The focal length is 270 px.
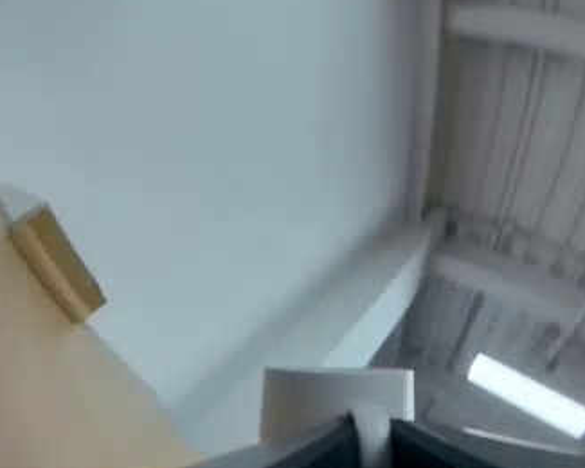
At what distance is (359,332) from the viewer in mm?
1283

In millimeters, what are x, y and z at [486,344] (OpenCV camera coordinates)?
(1952, 1084, 2124)

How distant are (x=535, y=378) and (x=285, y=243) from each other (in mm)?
2874

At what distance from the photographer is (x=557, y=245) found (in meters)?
1.37

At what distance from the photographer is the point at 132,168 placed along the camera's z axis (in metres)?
0.65

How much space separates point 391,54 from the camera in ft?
3.90

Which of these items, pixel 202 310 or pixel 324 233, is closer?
pixel 202 310

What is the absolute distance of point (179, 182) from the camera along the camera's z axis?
0.75 meters

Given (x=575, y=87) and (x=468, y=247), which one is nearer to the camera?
(x=575, y=87)

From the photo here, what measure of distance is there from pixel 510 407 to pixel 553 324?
1.38 m

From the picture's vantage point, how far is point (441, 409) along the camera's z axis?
302.8cm

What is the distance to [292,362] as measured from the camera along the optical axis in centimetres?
111.6

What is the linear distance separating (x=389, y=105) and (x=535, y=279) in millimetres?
1589

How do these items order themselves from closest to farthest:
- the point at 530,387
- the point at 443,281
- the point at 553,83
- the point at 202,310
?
the point at 202,310
the point at 553,83
the point at 530,387
the point at 443,281

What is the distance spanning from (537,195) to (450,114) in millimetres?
818

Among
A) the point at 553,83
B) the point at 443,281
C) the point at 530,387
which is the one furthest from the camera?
the point at 443,281

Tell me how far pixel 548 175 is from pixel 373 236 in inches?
49.53

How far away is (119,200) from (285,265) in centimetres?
66.9

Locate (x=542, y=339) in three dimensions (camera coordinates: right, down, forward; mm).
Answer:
(2197, 865, 1626)

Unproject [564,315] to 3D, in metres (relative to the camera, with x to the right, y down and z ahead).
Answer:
(1.850, 0.491, 1.216)

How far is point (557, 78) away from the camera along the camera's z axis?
3.418 feet

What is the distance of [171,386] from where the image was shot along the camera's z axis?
86.3 cm
